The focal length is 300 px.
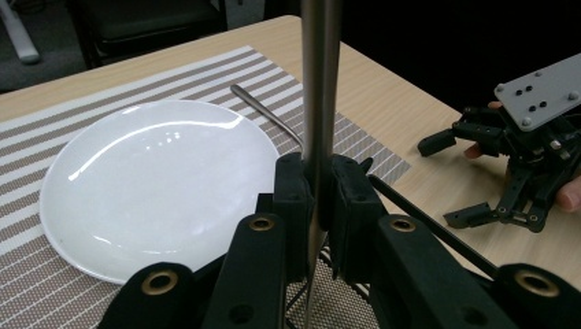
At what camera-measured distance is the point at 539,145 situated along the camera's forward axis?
0.820 ft

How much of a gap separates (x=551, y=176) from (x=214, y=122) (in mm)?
315

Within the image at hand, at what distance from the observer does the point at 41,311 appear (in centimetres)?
20.0

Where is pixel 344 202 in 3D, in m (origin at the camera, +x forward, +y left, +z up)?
(0.080, -0.014, -0.010)

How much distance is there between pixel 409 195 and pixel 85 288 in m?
0.296

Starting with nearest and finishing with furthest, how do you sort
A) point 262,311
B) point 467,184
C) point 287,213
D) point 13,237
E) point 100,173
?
1. point 262,311
2. point 287,213
3. point 13,237
4. point 100,173
5. point 467,184

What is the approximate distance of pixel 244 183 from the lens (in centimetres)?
28.4

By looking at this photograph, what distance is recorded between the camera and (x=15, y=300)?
7.96 inches

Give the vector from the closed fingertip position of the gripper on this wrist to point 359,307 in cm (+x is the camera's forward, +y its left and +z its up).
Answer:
(12.0, -4.5, -10.6)

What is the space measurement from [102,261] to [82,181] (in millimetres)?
84

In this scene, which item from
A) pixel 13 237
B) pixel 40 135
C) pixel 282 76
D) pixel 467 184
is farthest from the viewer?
pixel 282 76

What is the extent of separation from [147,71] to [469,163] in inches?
16.47

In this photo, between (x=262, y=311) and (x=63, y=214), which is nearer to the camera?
(x=262, y=311)

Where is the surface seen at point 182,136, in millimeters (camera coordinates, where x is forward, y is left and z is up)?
(311, 113, 30)

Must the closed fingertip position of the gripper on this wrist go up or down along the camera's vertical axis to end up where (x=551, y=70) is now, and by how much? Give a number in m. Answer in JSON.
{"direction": "up", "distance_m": 0.082}

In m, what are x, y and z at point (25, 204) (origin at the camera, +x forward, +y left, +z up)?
(0.246, 0.221, -0.034)

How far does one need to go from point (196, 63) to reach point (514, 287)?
0.424m

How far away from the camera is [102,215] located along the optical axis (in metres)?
0.244

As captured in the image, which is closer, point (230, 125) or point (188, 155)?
point (188, 155)

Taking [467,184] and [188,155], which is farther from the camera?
[467,184]

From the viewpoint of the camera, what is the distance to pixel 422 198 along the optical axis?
31.4 centimetres

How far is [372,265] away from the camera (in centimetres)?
8.0

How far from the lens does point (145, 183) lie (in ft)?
0.888

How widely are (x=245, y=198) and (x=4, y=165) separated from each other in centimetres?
21.9

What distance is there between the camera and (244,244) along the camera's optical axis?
64mm

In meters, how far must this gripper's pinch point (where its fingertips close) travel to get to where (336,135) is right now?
0.250

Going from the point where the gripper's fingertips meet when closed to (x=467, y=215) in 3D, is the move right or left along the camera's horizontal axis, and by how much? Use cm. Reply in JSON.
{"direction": "right", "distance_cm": 15.3}
